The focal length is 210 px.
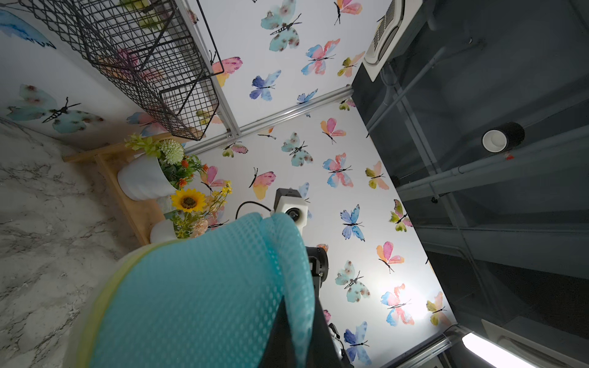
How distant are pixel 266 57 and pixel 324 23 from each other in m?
0.18

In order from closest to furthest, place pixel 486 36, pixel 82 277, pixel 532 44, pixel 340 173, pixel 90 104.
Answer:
pixel 82 277 < pixel 90 104 < pixel 340 173 < pixel 532 44 < pixel 486 36

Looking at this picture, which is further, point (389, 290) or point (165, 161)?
point (389, 290)

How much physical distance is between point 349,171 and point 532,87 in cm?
226.1

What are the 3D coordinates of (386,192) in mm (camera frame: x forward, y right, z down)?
(882, 381, 19)

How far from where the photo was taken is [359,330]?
795mm

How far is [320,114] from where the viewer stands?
0.92 m

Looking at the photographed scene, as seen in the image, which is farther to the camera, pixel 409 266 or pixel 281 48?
pixel 409 266

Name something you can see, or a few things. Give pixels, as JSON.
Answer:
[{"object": "mesh", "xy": [197, 302]}]

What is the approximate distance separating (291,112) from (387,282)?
0.77m

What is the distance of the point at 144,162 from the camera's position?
52.2cm

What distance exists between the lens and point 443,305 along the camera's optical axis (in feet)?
2.73

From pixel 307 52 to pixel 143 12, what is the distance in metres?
0.42

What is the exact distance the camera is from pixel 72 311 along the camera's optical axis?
39.3cm

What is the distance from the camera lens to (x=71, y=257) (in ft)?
1.41

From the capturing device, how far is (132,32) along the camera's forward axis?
388 millimetres

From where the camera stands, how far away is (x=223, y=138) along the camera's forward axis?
85.0 cm

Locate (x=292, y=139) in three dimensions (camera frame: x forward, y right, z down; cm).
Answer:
(89.3, -1.9, -19.5)
